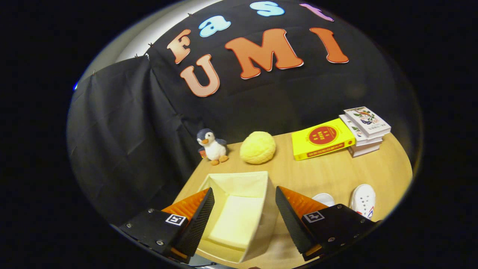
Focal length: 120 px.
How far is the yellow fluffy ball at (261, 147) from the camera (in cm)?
50.4
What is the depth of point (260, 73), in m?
0.586
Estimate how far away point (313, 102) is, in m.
0.587
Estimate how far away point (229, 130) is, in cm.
91.7
